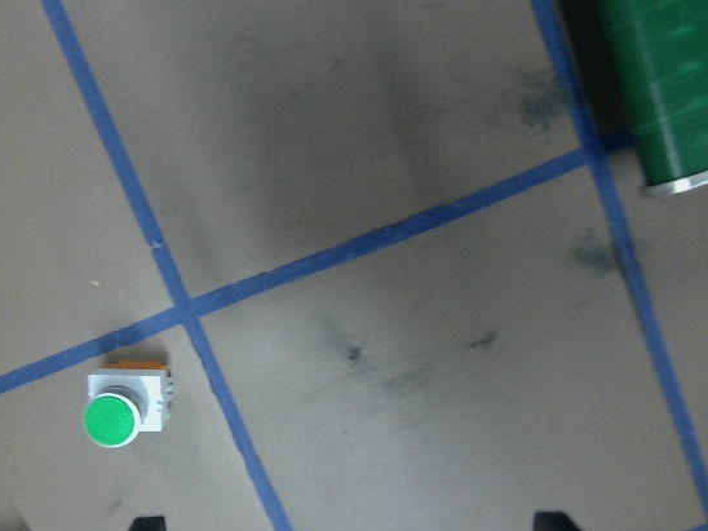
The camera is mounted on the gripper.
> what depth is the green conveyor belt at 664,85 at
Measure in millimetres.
roughly 257 millimetres
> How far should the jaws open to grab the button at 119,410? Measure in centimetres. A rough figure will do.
roughly 3 centimetres
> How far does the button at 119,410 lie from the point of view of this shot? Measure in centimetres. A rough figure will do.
roughly 31 centimetres
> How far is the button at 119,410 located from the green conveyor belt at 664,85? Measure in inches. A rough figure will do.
roughly 12 inches
